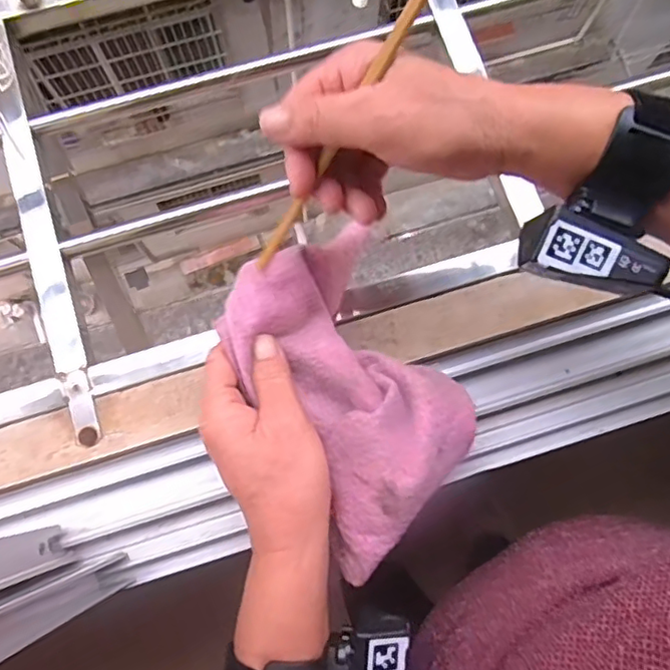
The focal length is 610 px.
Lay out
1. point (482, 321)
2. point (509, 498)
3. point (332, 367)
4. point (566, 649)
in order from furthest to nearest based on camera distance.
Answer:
point (509, 498) → point (482, 321) → point (332, 367) → point (566, 649)

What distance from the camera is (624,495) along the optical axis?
1641 mm

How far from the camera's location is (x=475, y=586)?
16.02 inches

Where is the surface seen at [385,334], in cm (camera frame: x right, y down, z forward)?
(3.7, 0.0, 45.1)

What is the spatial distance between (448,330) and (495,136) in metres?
0.192

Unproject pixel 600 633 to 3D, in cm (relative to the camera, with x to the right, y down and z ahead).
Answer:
(10.5, 11.8, 24.2)

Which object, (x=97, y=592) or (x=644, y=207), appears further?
(x=97, y=592)

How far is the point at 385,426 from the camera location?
13.73 inches

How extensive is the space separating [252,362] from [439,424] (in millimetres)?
116

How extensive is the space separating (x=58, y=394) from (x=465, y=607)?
314 mm

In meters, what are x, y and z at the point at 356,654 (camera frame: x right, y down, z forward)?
(0.012, 0.173, 0.332)

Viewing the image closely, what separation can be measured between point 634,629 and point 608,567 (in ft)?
0.377

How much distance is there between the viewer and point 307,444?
13.28 inches

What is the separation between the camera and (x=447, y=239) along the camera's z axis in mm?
1715

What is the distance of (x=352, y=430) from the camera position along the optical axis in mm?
354

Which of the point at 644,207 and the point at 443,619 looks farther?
the point at 443,619

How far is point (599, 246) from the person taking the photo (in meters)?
0.301

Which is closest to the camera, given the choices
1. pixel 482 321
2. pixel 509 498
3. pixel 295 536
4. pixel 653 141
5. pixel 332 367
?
pixel 653 141

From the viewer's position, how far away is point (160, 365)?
0.449 metres

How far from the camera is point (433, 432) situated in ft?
1.158

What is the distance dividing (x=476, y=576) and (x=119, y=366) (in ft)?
0.961

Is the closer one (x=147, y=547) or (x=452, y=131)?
(x=452, y=131)

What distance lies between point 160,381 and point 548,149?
300 millimetres
